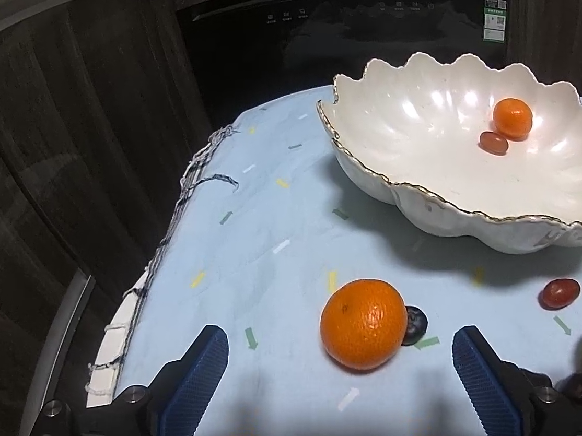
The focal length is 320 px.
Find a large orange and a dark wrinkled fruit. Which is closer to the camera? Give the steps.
Large orange: at (364, 317), depth ≈ 14.6 cm
Dark wrinkled fruit: at (417, 321), depth ≈ 16.7 cm
Depths: 14.6 < 16.7
Closer: large orange
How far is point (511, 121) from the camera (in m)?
0.271
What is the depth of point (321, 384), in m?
0.158
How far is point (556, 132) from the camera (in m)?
0.268
